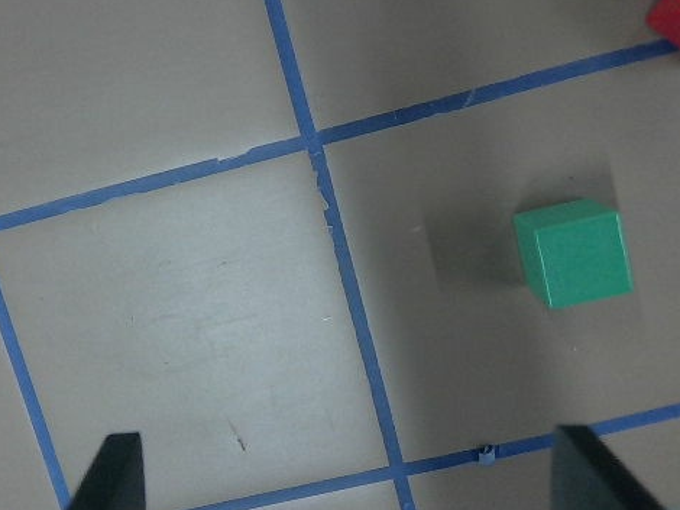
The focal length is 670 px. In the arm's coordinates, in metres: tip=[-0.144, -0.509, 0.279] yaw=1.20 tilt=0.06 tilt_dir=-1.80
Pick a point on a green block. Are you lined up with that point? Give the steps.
Green block: at (570, 242)
Going straight down, the gripper lands at: (337, 237)
Offset right in the image ≈ 0.133 m
Offset up in the image ≈ 0.005 m
Image right, in the arm's axes = (cos(yaw), sin(yaw)) = (cos(1.20), sin(1.20)) = (0.362, 0.932)
Image up, in the arm's axes = (-sin(yaw), cos(yaw)) = (-0.932, 0.362)
Move = offset right · image right + offset up · image up = 0.133 · (0.362, 0.932) + 0.005 · (-0.932, 0.362) = (0.043, 0.126) m
Target = tip + move = (-0.144, -0.509) + (0.043, 0.126) = (-0.101, -0.383) m
Length of the move = √(0.043² + 0.126²) = 0.133 m
Lined up (within 0.02 m)? 0.133 ≥ 0.02, so no
